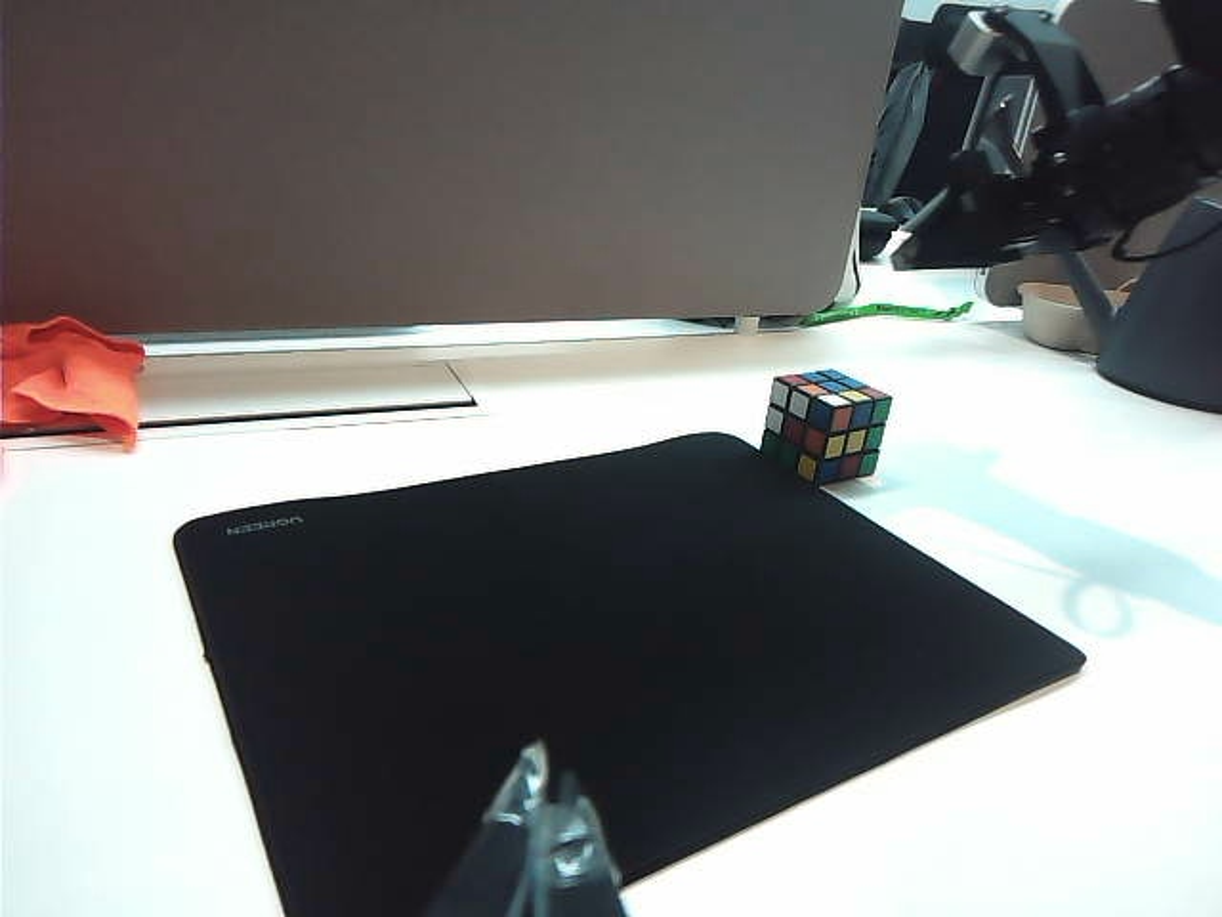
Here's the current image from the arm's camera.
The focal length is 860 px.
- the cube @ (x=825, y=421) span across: 7.5 centimeters
